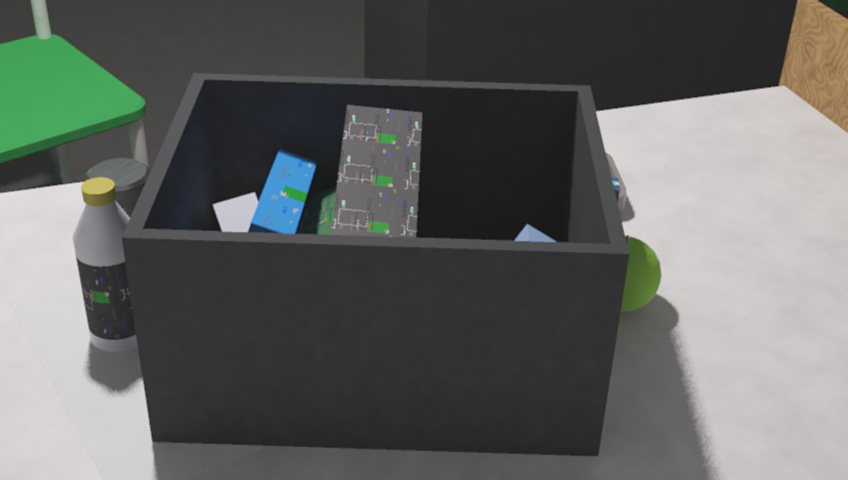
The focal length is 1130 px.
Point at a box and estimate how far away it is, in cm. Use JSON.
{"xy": [378, 173], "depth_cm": 101.7}
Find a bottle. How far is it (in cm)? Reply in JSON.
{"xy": [104, 267], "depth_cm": 105.6}
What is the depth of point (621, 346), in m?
1.140
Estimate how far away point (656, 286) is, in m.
1.160
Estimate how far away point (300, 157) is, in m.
1.151
